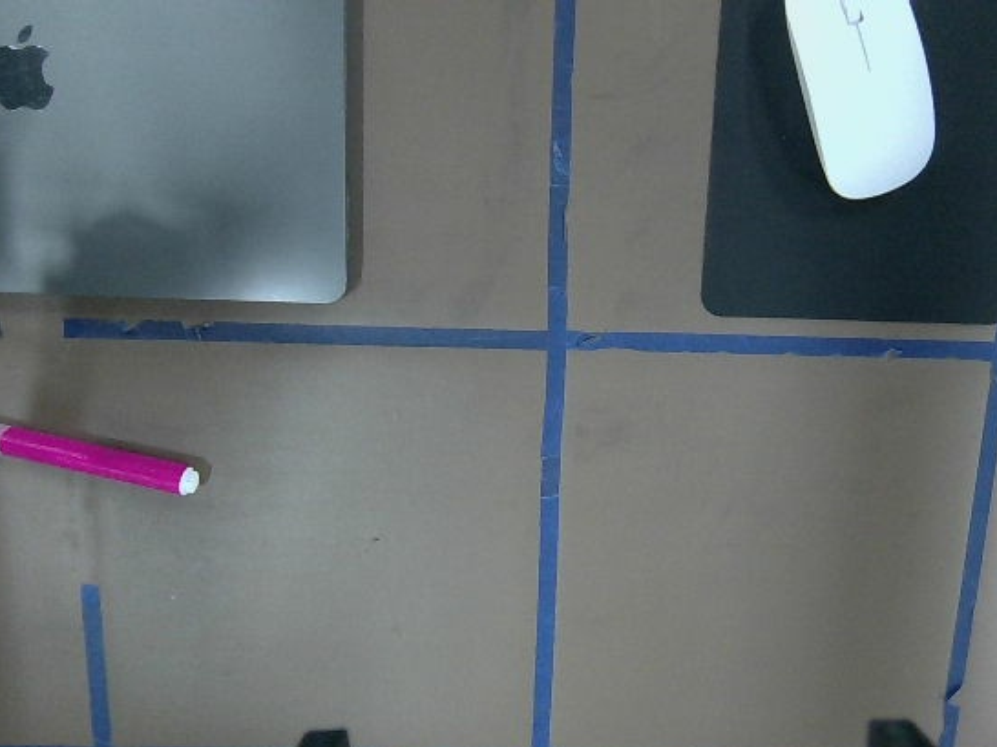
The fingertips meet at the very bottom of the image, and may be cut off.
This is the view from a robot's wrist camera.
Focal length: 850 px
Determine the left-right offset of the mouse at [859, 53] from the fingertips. Estimate: 136 mm right.
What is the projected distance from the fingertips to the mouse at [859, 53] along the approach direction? About 260 mm, forward only.
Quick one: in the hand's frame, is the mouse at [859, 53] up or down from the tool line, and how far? 209 mm up.
